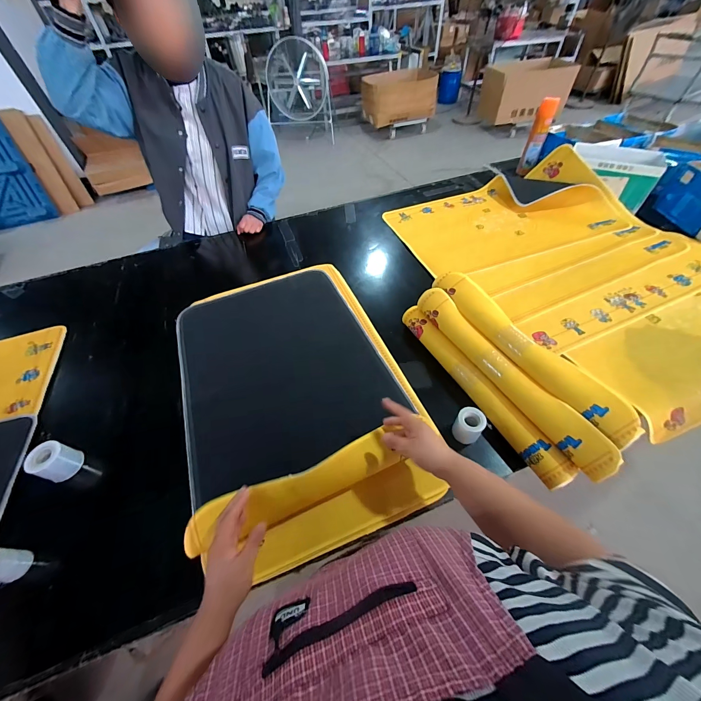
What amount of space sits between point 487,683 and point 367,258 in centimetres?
111.0

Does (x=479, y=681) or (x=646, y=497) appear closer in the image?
(x=479, y=681)

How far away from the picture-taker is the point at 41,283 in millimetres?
1113

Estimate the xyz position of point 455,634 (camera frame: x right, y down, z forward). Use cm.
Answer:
(7.7, 20.7, 21.5)

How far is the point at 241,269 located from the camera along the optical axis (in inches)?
56.55

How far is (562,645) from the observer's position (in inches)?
7.59

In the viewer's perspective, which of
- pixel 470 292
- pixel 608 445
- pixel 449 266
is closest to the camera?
pixel 608 445

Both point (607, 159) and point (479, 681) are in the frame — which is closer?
point (479, 681)

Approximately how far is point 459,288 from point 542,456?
1.338 ft

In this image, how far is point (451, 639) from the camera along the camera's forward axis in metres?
0.21

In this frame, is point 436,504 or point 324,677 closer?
point 324,677

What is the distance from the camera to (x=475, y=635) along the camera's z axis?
0.685ft

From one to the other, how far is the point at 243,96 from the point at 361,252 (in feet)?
2.24

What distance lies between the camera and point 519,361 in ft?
2.05

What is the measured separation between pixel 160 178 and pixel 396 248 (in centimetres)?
91.4

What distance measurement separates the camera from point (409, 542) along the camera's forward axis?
315 millimetres

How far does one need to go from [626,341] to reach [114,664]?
203.1 cm

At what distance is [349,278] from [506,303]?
20.72 inches

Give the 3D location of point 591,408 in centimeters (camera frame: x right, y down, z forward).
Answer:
(43.0, 10.4, 52.6)

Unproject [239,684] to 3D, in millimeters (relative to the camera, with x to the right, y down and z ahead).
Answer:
(-88, 265, 233)

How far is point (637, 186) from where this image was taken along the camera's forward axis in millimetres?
1151

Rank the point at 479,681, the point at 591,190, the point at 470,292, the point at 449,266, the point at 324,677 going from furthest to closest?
the point at 591,190
the point at 449,266
the point at 470,292
the point at 324,677
the point at 479,681

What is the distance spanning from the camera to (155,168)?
3.482 ft
